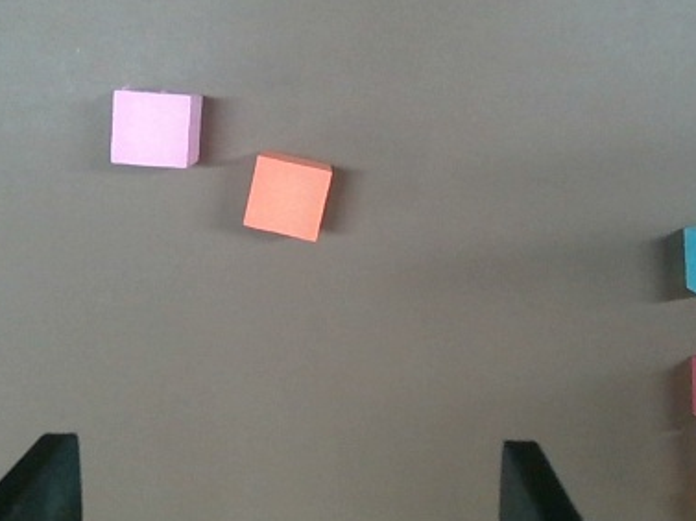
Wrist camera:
In three-dimensional space, how far apart are the surface at (530, 143) and the surface at (634, 464) (inches)? Answer: 13.2
In this picture, how far from the camera is the surface at (440, 309) (inches)? Answer: 26.5
By how much does the camera's distance to the surface at (58, 270) exceed its distance to the surface at (527, 496) (inches)? Answer: 20.4
Can you tell how far the surface at (460, 246) is from the camera (inches)? Answer: 26.0
Distance between the surface at (58, 270) and the surface at (460, 246) please
[inches] Answer: 14.5
What's the depth to the surface at (634, 464) (inches)? Answer: 28.2
Give me the depth of the surface at (530, 143). [inches] Answer: 25.2
